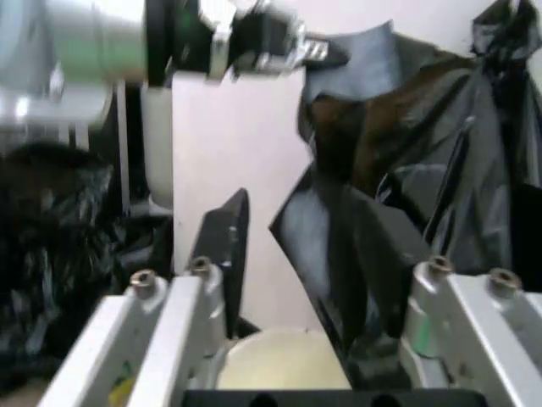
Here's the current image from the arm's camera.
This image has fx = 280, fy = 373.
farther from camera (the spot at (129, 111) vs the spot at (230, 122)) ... The spot at (129, 111)
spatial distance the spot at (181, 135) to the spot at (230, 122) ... 20.1 centimeters
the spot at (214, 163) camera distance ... 76.1 centimeters
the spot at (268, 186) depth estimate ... 66.6 centimeters
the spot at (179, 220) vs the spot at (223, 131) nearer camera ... The spot at (223, 131)
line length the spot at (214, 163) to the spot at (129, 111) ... 80.7 centimeters
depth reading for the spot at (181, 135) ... 82.4 centimeters
